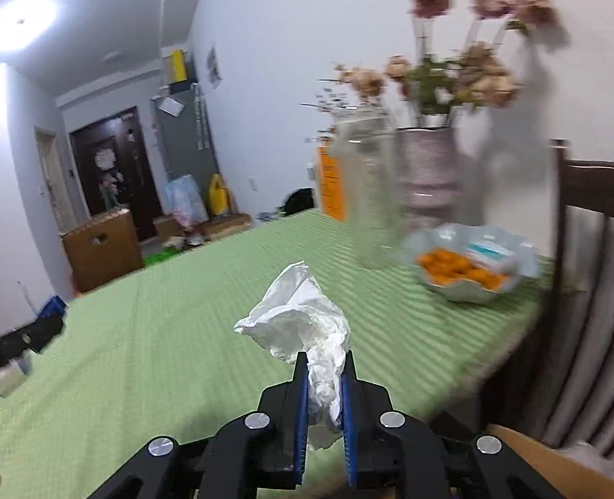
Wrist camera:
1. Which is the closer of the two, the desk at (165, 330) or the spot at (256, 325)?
The spot at (256, 325)
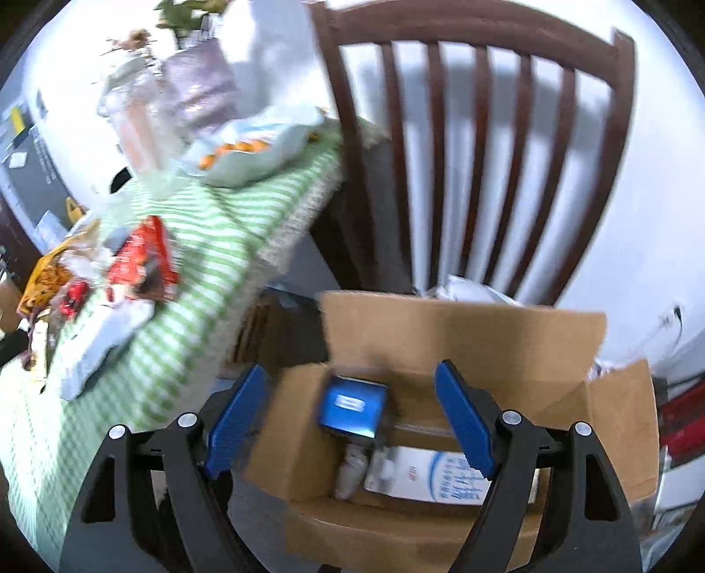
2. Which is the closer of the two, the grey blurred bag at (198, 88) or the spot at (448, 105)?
The spot at (448, 105)
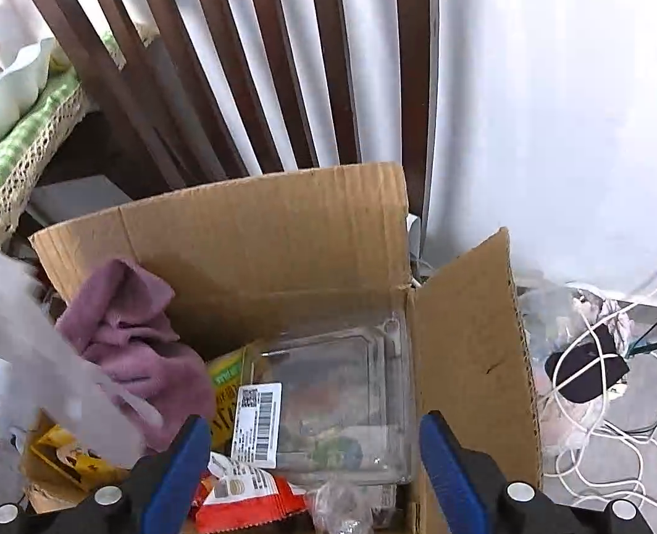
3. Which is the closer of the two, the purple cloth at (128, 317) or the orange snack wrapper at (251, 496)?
The orange snack wrapper
